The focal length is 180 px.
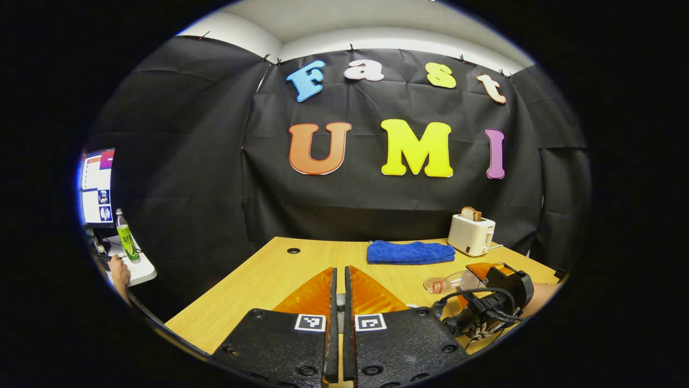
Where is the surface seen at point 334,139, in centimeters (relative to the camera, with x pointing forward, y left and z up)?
(76.4, 3.7, 30.1)

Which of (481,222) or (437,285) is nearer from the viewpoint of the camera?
(437,285)

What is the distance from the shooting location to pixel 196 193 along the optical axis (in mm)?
529

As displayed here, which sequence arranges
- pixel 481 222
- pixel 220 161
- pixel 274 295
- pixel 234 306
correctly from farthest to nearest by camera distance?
pixel 220 161 > pixel 481 222 > pixel 274 295 > pixel 234 306

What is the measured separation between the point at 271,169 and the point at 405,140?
654mm

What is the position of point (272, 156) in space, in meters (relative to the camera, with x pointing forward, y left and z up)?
(0.783, 0.347, 0.228)

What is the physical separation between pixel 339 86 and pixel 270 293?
1.06m

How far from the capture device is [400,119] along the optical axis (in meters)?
0.71

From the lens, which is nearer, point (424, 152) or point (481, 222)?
point (481, 222)

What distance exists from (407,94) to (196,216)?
119.1cm

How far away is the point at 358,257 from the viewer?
1.953 feet

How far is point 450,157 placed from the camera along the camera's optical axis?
2.220 ft

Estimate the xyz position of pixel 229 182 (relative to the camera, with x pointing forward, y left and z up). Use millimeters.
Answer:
(701, 542, 78)

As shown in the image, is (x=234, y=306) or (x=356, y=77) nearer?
(x=234, y=306)

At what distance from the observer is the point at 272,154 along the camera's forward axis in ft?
2.57

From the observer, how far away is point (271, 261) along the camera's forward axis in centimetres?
52.0

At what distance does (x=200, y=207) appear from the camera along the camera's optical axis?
548mm

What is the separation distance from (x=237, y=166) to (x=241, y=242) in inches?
17.33

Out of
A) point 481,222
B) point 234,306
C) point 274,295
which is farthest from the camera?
point 481,222

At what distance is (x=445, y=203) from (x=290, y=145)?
0.80m

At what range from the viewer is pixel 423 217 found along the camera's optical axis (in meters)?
0.71

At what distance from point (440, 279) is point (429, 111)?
0.83 metres

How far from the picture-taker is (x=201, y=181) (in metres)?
0.55
